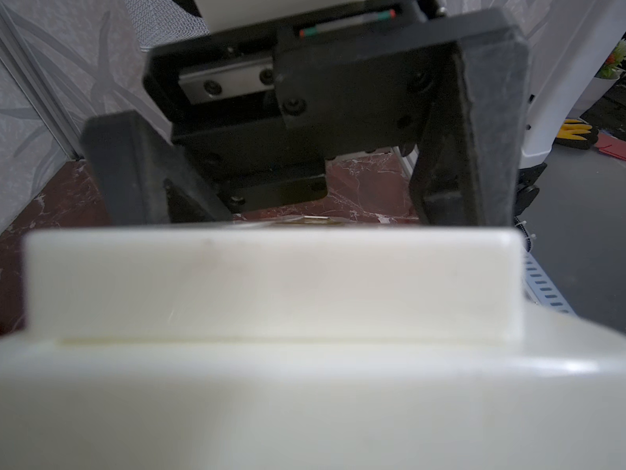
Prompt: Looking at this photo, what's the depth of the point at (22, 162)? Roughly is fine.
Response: Depth: 20 inches.

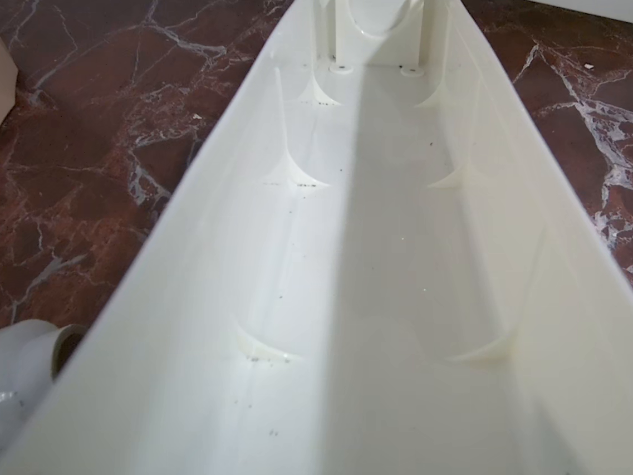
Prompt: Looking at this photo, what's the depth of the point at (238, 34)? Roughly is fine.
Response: Depth: 13 inches.

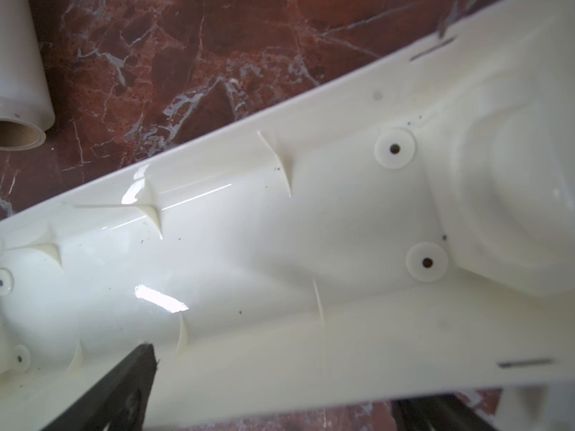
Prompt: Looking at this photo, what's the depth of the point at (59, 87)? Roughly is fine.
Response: Depth: 7 inches.

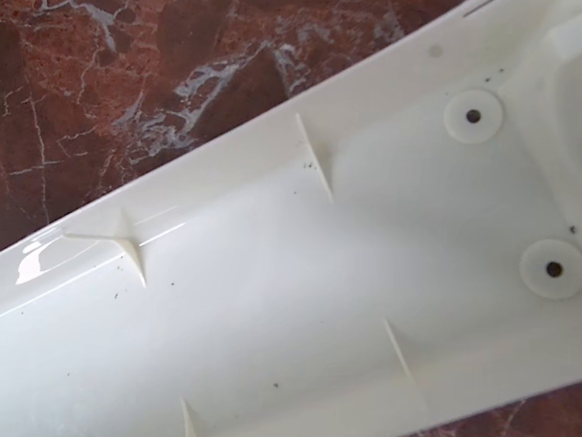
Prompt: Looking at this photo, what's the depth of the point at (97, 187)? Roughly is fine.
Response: Depth: 8 inches.

